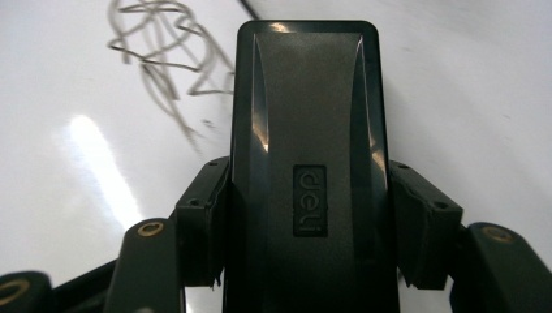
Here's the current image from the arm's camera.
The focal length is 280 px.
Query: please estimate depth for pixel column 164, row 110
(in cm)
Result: 12.1
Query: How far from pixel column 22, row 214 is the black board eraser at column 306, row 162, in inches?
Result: 4.5
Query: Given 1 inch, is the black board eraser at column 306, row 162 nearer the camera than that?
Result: Nope
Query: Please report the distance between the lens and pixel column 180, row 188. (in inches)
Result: 4.5
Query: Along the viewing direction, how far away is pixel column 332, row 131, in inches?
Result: 3.1
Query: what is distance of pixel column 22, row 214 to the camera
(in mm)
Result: 111
